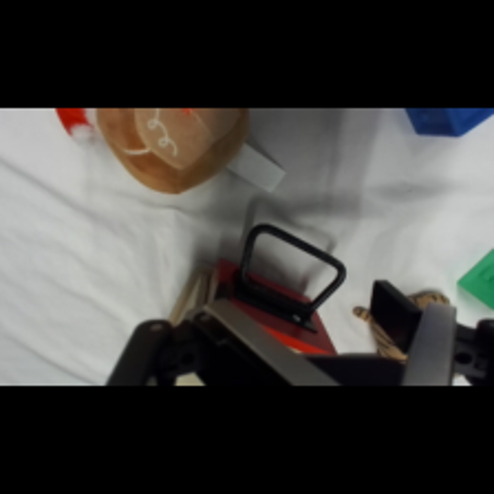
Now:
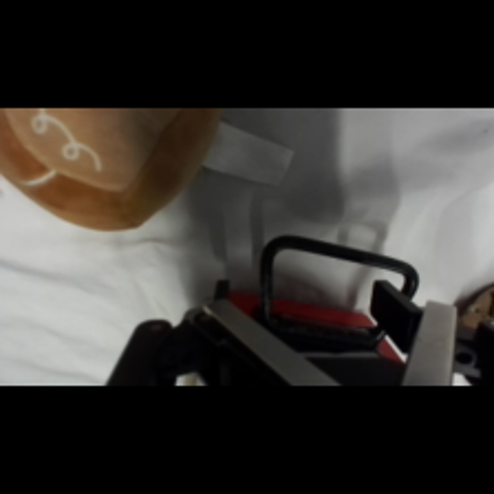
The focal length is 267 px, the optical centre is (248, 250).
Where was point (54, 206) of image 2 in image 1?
[138, 168]
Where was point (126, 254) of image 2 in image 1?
[153, 214]
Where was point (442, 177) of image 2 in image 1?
[378, 214]
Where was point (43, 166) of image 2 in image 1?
[143, 145]
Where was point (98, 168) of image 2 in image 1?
[174, 154]
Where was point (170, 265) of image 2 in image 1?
[182, 229]
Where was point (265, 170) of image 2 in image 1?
[265, 180]
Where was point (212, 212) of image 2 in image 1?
[222, 199]
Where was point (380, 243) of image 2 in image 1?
[331, 249]
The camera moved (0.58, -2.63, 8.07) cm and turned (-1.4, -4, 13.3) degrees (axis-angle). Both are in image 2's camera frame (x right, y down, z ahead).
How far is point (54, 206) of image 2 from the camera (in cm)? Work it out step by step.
In image 1: (138, 168)
Lens distortion: small
With the camera's turn undone = (138, 168) rotated by (1.4, 4, -13.3) degrees = (142, 188)
Shift in x = 142 - 54 = 88 px
Pixels from centre = 142 - 248 = -106 px
Depth = (focal length * move right - pixels from centre * move ahead) / shift = (267 * 0.58 - (-106) * 8.07) / 88 = (154.86 - (-855.42)) / 88 = 1010.28 / 88 = 11.5 cm
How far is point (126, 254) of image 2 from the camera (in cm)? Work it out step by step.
In image 1: (153, 214)
Lens distortion: small
With the camera's turn undone = (153, 214) rotated by (1.4, 4, -13.3) degrees = (167, 229)
Shift in x = 167 - 126 = 41 px
Pixels from centre = 167 - 248 = -81 px
Depth = (focal length * move right - pixels from centre * move ahead) / shift = (267 * 0.58 - (-81) * 8.07) / 41 = (154.86 - (-653.67)) / 41 = 808.53 / 41 = 19.7 cm
